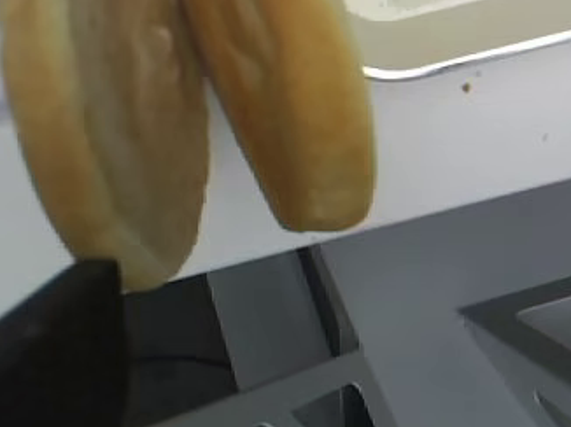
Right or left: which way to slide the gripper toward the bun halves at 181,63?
left
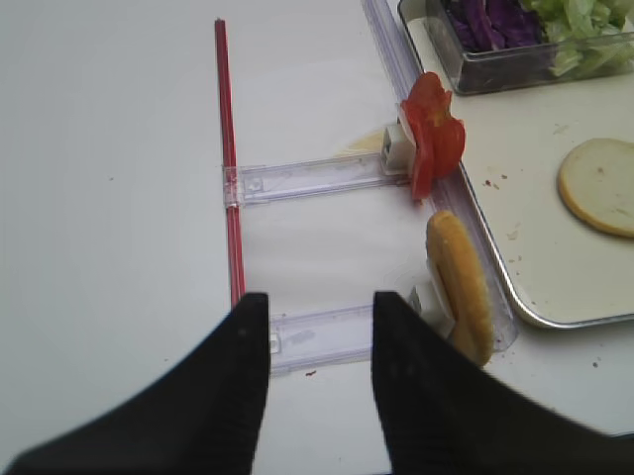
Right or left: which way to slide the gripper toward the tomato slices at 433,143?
right
